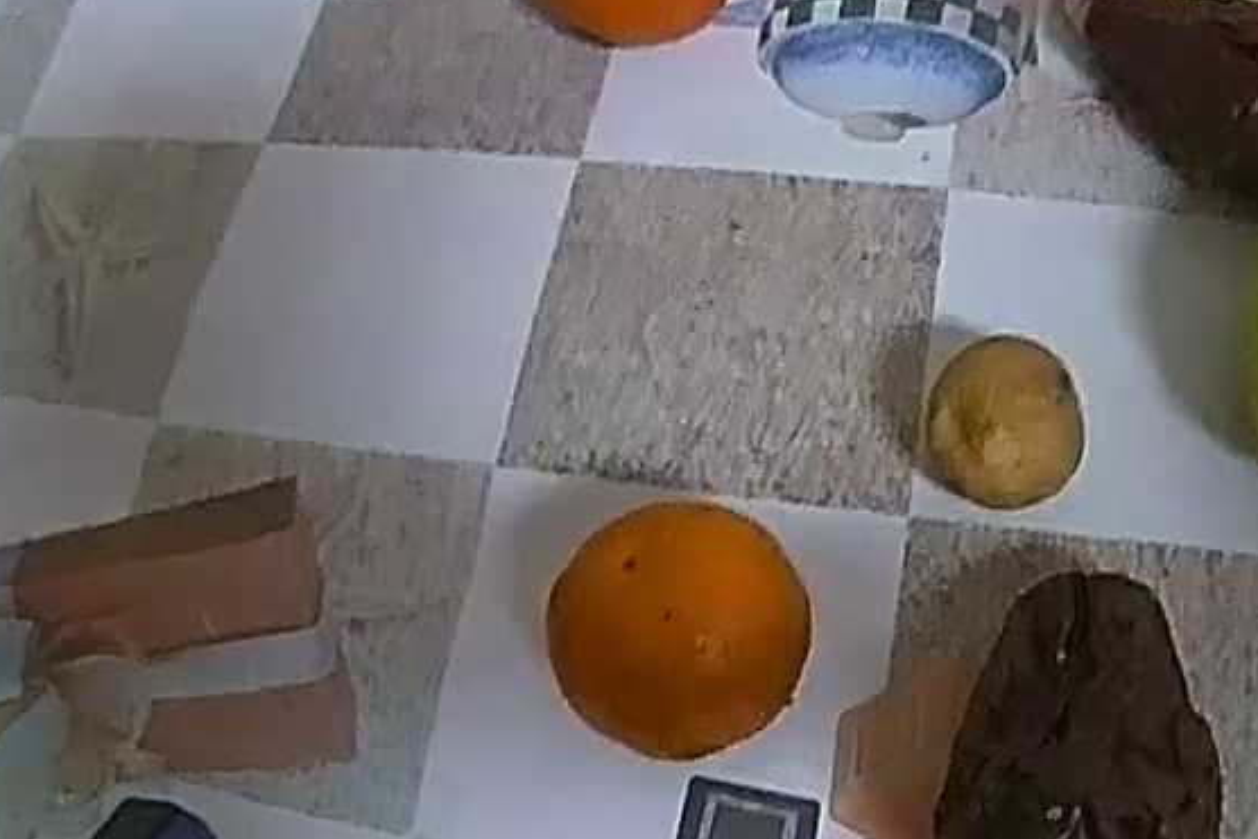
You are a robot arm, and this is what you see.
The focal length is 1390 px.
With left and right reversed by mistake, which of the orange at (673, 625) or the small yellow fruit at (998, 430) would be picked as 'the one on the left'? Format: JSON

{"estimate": "the small yellow fruit"}

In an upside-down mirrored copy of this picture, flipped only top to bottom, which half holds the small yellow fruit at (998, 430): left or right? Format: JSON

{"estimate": "right"}

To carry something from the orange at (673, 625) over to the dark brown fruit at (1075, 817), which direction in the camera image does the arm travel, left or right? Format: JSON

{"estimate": "right"}

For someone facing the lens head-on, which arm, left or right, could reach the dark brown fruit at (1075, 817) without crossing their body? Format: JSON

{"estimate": "left"}

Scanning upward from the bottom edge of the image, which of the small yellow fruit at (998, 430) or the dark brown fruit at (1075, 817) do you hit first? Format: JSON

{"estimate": "the dark brown fruit"}

